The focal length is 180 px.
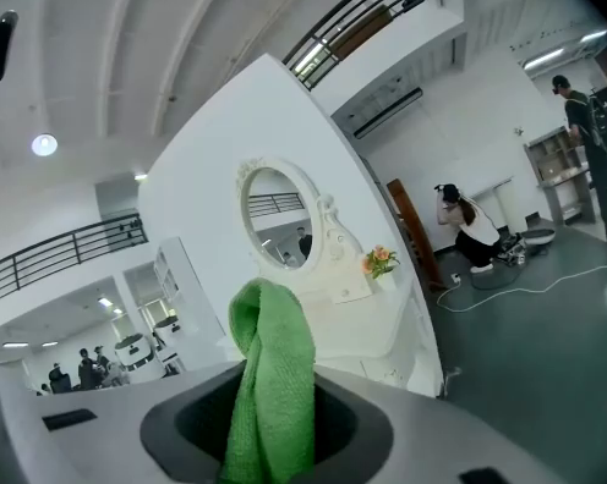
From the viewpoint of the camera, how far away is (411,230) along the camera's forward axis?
76.50 inches

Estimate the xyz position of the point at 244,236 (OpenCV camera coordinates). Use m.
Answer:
(-0.365, -0.039, 1.106)

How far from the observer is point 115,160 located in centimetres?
315.0

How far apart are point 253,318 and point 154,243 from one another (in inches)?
153.82

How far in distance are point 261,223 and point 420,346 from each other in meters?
0.969

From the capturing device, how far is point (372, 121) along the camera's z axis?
2612 millimetres

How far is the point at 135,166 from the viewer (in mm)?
3553

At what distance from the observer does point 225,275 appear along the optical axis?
4.728 feet

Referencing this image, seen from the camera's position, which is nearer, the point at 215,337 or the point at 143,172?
the point at 215,337

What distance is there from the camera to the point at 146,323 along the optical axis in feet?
8.233

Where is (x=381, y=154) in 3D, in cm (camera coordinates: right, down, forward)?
(127.3, -142.5, 288.1)

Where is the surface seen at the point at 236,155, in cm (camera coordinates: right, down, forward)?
(-37.8, -52.3, 101.7)

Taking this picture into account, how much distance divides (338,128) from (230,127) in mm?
656

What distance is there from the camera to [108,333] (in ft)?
6.778

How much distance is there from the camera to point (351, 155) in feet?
2.350

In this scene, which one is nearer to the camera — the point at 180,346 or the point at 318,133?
the point at 318,133

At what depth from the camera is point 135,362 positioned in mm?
1665

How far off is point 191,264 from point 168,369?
1918 millimetres

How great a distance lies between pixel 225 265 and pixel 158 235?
6.926ft

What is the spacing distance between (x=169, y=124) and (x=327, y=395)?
20.287 ft

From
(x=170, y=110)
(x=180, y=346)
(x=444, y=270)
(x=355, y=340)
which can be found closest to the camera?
(x=355, y=340)

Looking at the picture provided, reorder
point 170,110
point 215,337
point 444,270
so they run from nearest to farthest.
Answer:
point 215,337
point 444,270
point 170,110
